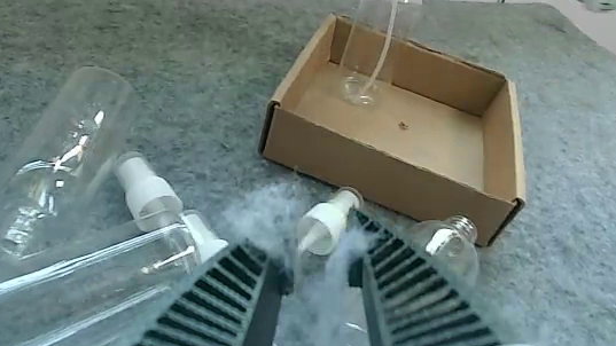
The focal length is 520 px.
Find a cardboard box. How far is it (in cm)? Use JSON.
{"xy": [390, 175], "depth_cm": 30.0}
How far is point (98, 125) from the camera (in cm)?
30.8
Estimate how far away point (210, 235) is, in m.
0.25
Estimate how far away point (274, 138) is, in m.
0.31
